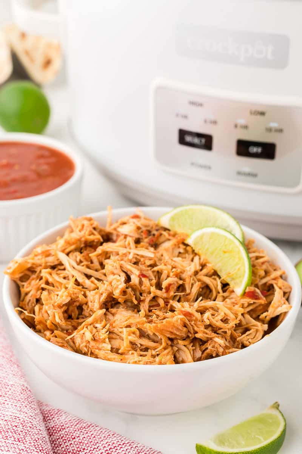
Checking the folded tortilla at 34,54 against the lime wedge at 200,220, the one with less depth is the lime wedge.
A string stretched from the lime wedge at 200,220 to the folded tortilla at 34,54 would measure 0.385 m.
